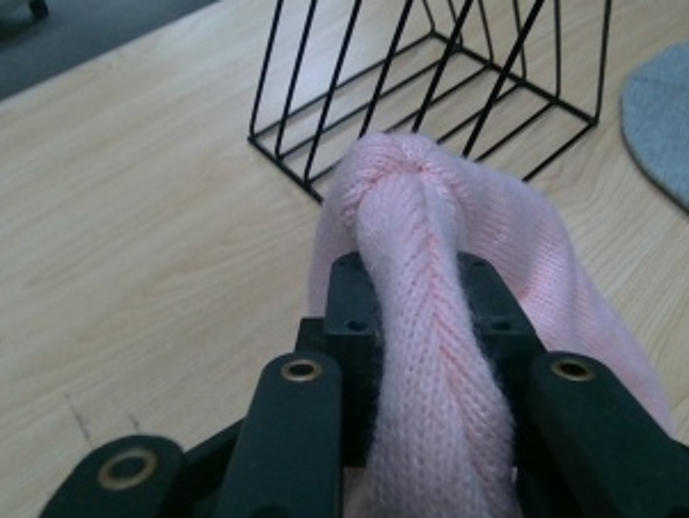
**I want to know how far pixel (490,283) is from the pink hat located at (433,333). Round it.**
2 centimetres.

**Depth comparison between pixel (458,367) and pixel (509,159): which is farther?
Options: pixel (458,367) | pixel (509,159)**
pixel (509,159)

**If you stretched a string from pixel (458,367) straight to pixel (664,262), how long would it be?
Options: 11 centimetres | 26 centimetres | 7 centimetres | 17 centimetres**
26 centimetres

